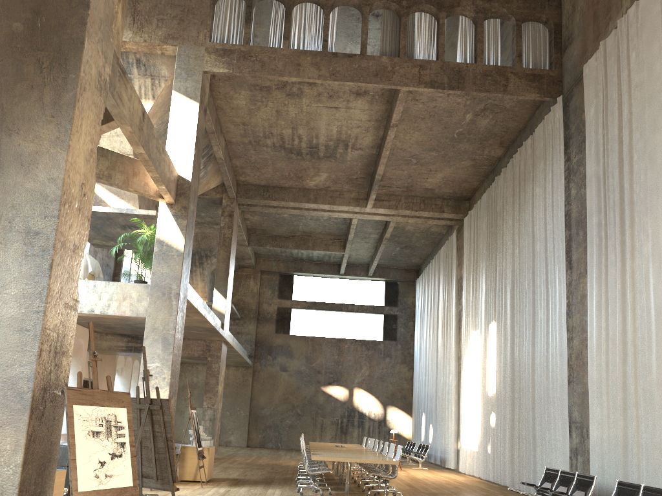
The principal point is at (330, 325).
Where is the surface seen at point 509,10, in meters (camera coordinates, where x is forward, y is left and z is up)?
(12.98, -4.08, 7.19)

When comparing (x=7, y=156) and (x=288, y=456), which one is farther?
(x=288, y=456)

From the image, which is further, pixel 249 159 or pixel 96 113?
pixel 249 159

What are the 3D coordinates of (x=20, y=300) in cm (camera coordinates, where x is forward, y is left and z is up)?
(453, 248, 19)

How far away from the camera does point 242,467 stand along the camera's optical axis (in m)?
16.1

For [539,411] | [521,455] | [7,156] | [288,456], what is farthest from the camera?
[288,456]

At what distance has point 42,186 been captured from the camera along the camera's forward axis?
470 centimetres

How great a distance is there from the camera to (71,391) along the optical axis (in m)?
4.44

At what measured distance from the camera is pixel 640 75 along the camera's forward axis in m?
9.28

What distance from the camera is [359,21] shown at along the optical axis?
1753 cm

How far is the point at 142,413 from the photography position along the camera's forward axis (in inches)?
258

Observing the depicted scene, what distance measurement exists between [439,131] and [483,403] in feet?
25.2

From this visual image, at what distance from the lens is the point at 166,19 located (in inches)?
495

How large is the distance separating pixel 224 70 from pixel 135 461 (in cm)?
1014

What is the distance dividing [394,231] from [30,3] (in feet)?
63.5

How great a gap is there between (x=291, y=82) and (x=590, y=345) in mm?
9004

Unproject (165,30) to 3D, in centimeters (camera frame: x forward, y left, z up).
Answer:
(1251, 364, 648)

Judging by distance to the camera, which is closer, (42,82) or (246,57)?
(42,82)

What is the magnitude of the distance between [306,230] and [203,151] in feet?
25.8

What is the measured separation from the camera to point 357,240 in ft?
82.0

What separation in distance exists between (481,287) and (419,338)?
9.27 meters

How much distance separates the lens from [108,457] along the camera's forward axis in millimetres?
4602

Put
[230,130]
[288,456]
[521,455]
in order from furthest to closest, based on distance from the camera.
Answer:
1. [288,456]
2. [230,130]
3. [521,455]
